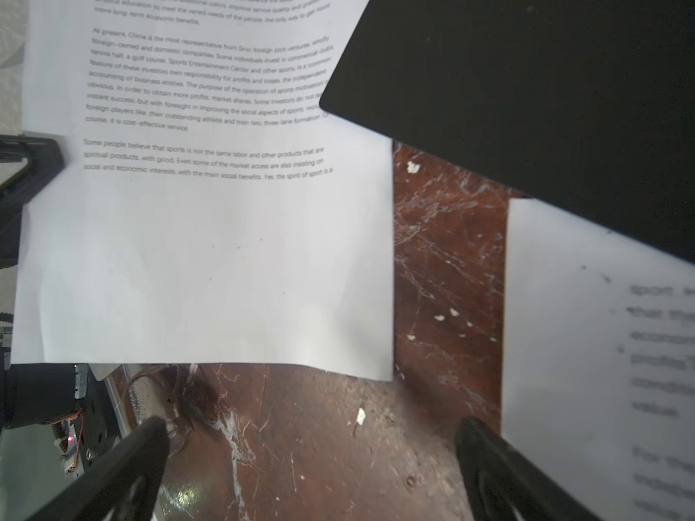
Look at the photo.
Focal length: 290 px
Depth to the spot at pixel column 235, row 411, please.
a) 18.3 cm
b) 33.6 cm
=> a)
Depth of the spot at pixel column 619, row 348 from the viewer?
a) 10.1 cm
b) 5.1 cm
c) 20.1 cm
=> a)
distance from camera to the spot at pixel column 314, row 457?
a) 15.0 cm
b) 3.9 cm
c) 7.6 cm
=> a)
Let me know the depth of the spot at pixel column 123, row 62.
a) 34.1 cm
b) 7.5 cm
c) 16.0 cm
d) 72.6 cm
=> c)
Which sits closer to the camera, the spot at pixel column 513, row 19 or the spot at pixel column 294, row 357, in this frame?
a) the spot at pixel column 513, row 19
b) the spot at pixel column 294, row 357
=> a)
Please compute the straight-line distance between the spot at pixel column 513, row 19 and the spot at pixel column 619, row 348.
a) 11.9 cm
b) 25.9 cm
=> a)
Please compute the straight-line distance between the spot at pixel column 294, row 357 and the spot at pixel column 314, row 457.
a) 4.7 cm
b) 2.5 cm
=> a)
